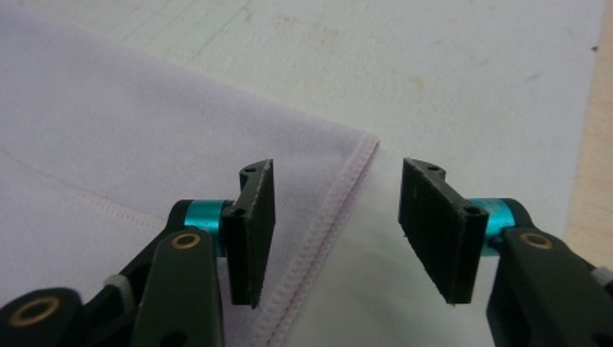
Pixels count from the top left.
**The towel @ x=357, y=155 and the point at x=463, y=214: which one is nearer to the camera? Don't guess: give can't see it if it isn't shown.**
The point at x=463, y=214.

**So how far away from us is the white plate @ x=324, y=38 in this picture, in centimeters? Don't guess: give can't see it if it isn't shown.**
can't see it

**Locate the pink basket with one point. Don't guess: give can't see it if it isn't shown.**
can't see it

